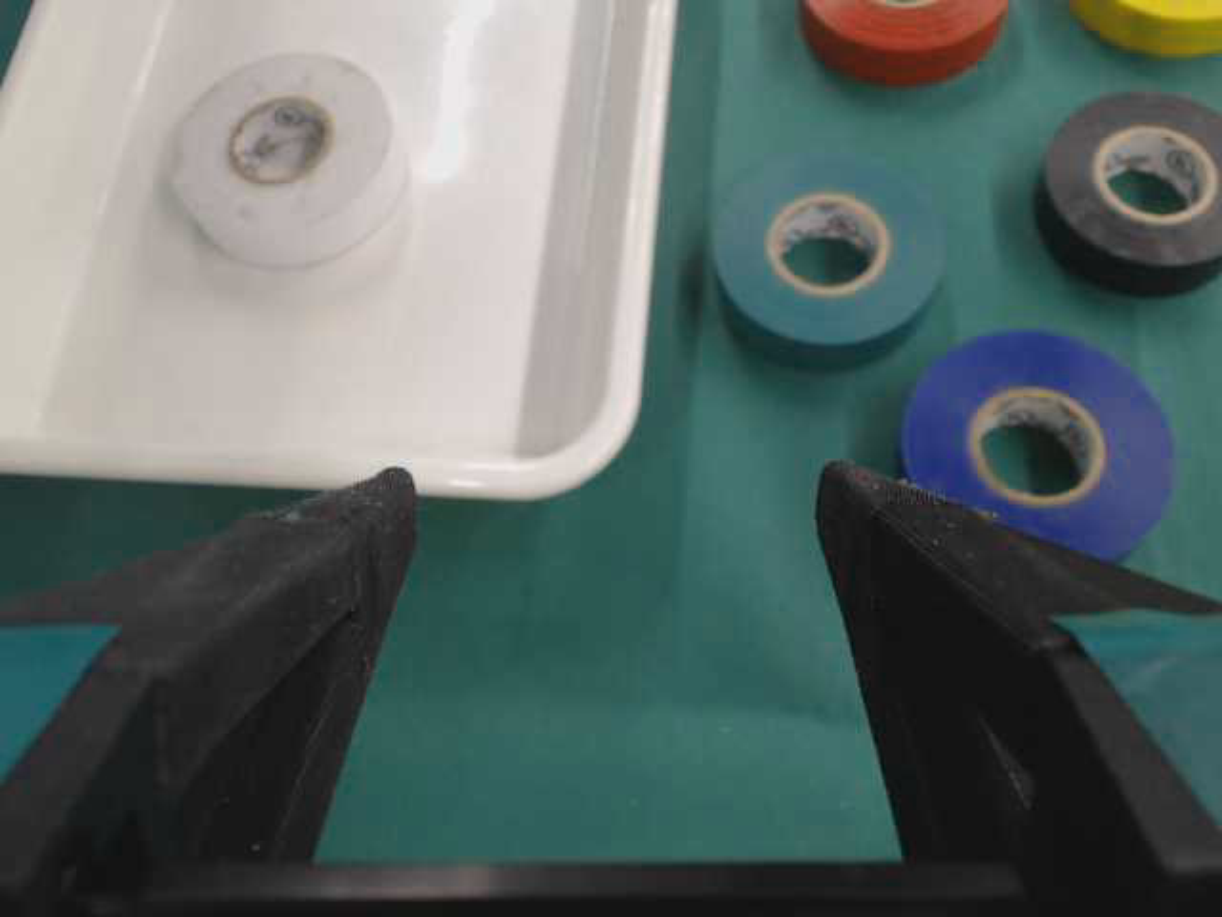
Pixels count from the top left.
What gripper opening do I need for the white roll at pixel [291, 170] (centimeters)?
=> About 7.3 centimeters.
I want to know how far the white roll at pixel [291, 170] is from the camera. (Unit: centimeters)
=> I'd say 40.4 centimeters.
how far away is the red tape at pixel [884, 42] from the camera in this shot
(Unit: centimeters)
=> That's 40.4 centimeters.
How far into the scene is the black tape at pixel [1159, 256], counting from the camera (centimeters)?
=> 36.0 centimeters from the camera.
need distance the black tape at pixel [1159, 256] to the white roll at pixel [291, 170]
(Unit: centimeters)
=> I'd say 27.5 centimeters.
